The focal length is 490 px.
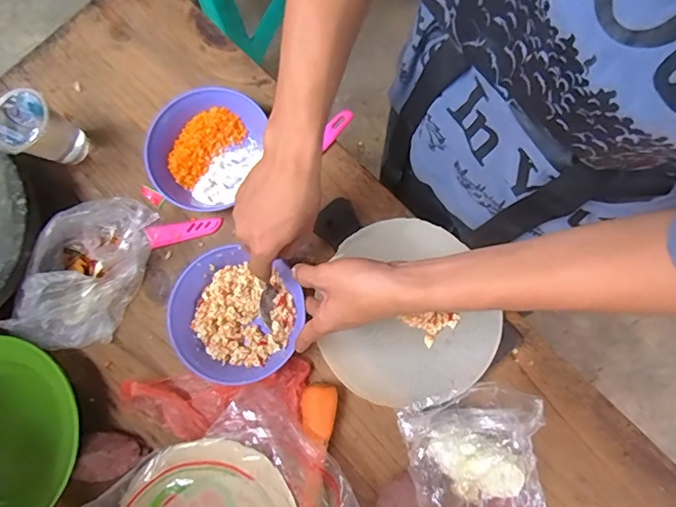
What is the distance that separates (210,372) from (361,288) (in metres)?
0.233

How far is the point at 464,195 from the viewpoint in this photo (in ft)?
1.534

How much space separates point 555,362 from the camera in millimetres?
546

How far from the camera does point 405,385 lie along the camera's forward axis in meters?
0.535

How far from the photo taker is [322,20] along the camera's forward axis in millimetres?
384

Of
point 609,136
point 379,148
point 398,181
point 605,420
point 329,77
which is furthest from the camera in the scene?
point 379,148

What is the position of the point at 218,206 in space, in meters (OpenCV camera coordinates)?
(-0.141, -0.056, 0.582)

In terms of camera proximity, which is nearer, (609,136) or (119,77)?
(609,136)

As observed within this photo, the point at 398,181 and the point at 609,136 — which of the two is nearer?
the point at 609,136

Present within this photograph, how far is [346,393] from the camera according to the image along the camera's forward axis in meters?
0.557

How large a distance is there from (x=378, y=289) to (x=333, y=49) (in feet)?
0.642

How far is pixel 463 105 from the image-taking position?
403mm

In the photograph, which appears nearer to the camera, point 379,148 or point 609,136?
point 609,136

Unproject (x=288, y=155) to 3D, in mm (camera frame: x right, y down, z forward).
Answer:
(-42, -84, 419)

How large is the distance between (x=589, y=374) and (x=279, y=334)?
1.125 metres

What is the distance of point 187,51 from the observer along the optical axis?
66.6 centimetres

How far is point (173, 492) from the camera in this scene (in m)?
0.556

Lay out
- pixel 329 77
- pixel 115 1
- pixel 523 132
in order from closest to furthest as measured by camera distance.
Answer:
1. pixel 523 132
2. pixel 329 77
3. pixel 115 1

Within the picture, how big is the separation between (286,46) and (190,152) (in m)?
0.250

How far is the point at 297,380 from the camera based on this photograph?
55.1 cm

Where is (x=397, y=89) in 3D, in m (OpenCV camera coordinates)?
(0.060, -0.165, 0.489)

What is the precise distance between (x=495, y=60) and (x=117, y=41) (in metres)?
0.586

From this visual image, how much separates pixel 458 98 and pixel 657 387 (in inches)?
51.17
